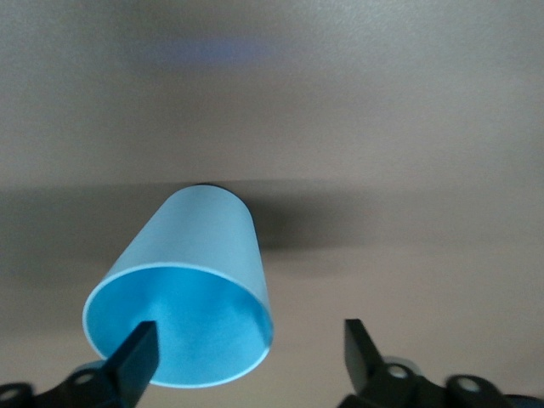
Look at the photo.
Q: Would you say the blue cup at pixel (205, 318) is less than 2 centimeters from the gripper's fingertips?
A: No.
